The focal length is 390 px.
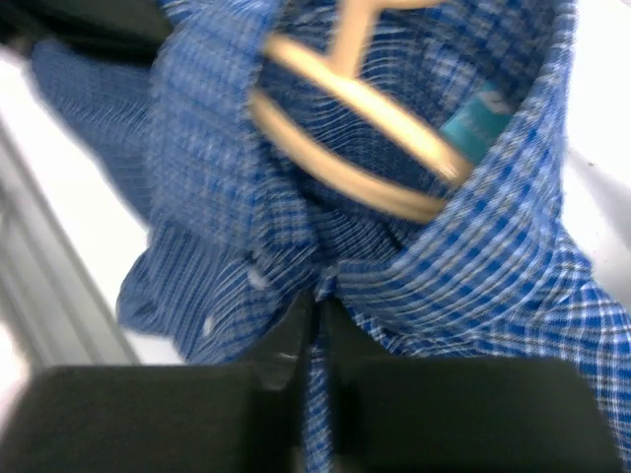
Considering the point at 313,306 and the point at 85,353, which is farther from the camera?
the point at 85,353

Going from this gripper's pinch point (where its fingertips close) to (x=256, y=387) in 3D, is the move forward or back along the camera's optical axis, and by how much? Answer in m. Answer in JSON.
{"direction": "back", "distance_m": 0.111}

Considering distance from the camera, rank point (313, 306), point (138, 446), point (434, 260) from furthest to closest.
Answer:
point (313, 306) > point (434, 260) > point (138, 446)

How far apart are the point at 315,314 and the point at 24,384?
1.194 ft

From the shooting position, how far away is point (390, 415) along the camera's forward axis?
0.031 metres

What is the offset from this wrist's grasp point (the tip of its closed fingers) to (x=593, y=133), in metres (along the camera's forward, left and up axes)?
(0.279, -0.316, 0.144)

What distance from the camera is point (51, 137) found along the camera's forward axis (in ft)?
1.417

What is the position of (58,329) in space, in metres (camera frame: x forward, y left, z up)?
(0.378, 0.253, -0.088)

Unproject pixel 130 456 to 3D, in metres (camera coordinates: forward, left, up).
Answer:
(0.029, 0.014, -0.016)

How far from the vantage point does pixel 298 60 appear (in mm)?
108

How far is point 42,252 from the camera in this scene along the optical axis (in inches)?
15.83

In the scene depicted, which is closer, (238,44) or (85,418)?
(85,418)

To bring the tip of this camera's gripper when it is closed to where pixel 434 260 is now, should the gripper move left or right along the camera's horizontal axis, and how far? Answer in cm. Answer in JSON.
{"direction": "right", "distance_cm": 3.3}

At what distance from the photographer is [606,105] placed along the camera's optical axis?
1.436 ft

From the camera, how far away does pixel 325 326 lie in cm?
10.7

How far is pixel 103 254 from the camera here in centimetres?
39.4

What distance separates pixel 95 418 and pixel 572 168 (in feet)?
1.623

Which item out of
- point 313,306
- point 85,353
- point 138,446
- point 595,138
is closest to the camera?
point 138,446

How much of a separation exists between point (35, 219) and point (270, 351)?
0.438 m

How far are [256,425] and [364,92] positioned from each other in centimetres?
9.1

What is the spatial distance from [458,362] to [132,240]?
1.358 feet

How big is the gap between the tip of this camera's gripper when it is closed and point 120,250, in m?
0.314

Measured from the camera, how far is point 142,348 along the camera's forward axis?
0.368m

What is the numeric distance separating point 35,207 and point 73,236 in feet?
0.198

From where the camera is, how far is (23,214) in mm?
415

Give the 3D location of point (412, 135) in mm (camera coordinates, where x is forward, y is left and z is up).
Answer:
(102, -26, 28)

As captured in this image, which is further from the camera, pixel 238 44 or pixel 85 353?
pixel 85 353
